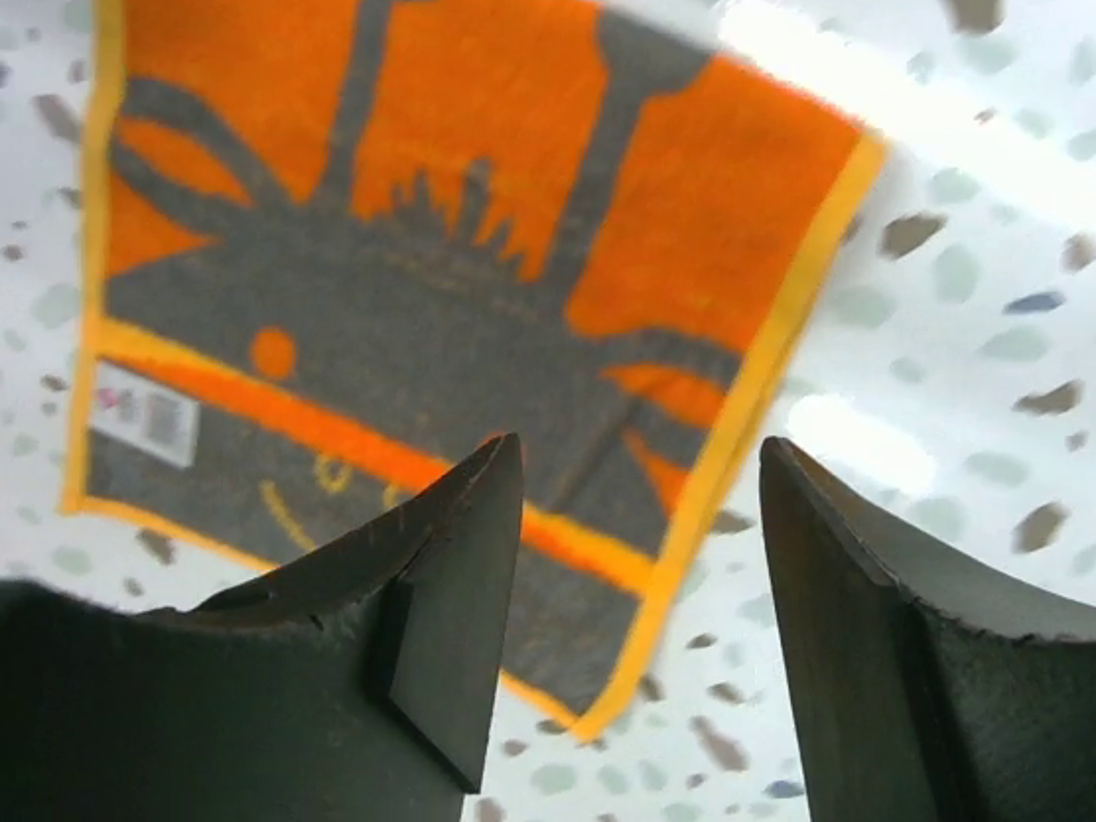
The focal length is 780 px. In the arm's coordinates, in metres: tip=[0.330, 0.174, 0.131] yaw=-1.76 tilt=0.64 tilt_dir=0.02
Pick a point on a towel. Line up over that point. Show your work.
Towel: pixel (422, 205)
Where the gripper would land: (695, 329)
Error right in the image ≈ -0.094 m
Error up in the image ≈ 0.040 m
Image right, in the arm's axes = (cos(yaw), sin(yaw)) = (cos(-1.76), sin(-1.76)) = (-0.188, -0.982)
Image up, in the arm's axes = (-sin(yaw), cos(yaw)) = (0.982, -0.188)
Move = error right · image right + error up · image up = -0.094 · (-0.188, -0.982) + 0.040 · (0.982, -0.188) = (0.057, 0.085) m
Target = tip + move = (0.330, 0.174) + (0.057, 0.085) = (0.387, 0.259) m
Length of the move = √(0.057² + 0.085²) = 0.102 m
Lined up before the move (within 0.02 m)? 0.102 ≥ 0.02, so no
